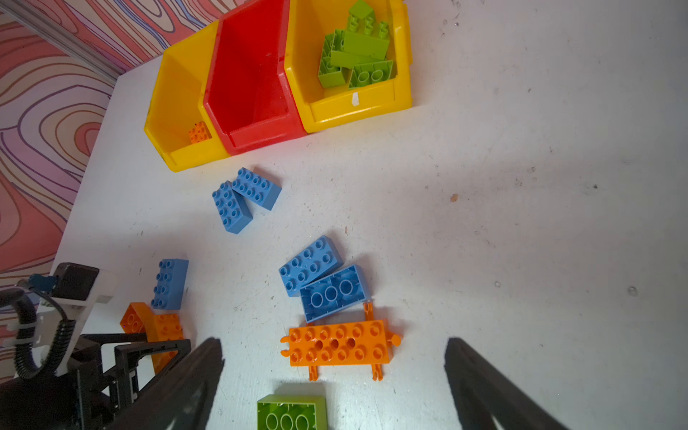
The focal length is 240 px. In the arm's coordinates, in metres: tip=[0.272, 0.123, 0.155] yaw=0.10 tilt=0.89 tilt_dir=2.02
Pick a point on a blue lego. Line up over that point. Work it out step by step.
Blue lego: pixel (319, 260)
Spot straight below the gripper: (396, 328)
Offset right in the picture ≈ -0.070 m
Offset up in the picture ≈ 0.059 m
Picture right, in the arm's axes = (cos(yaw), sin(yaw)) = (cos(0.10), sin(0.10)) = (0.995, 0.100)
Picture up, in the arm's axes = (-sin(yaw), cos(yaw)) = (-0.100, 0.995)
Move = offset right × picture right + offset up × picture up = -0.070 × (0.995, 0.100) + 0.059 × (-0.100, 0.995) = (-0.076, 0.052) m
Target = tip + move = (0.272, 0.123) + (-0.076, 0.052) = (0.196, 0.175) m
Length of the move = √((-0.076)² + 0.052²) = 0.092 m
Lined up before moving (within 0.02 m)? 0.092 ≥ 0.02, so no
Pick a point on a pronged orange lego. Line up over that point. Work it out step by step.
Pronged orange lego: pixel (347, 344)
Spot straight below the gripper: (396, 328)
Offset right in the picture ≈ -0.041 m
Offset up in the picture ≈ -0.012 m
Picture right, in the arm's axes = (cos(yaw), sin(yaw)) = (cos(0.10), sin(0.10)) = (0.995, 0.100)
Picture up, in the arm's axes = (-sin(yaw), cos(yaw)) = (-0.100, 0.995)
Move = offset right × picture right + offset up × picture up = -0.041 × (0.995, 0.100) + (-0.012) × (-0.100, 0.995) = (-0.040, -0.016) m
Target = tip + move = (0.272, 0.123) + (-0.040, -0.016) = (0.232, 0.107) m
Length of the move = √((-0.040)² + (-0.016)²) = 0.043 m
Lined up before moving (within 0.02 m)? 0.043 ≥ 0.02, so no
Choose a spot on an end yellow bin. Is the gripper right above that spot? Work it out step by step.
End yellow bin: pixel (175, 111)
Spot straight below the gripper: (396, 328)
Offset right in the picture ≈ -0.318 m
Offset up in the picture ≈ 0.293 m
Picture right, in the arm's axes = (cos(yaw), sin(yaw)) = (cos(0.10), sin(0.10)) = (0.995, 0.100)
Picture up, in the arm's axes = (-sin(yaw), cos(yaw)) = (-0.100, 0.995)
Move = offset right × picture right + offset up × picture up = -0.318 × (0.995, 0.100) + 0.293 × (-0.100, 0.995) = (-0.346, 0.260) m
Target = tip + move = (0.272, 0.123) + (-0.346, 0.260) = (-0.074, 0.383) m
Length of the move = √((-0.346)² + 0.260²) = 0.433 m
Lined up (within 0.02 m)? 0.433 ≥ 0.02, so no
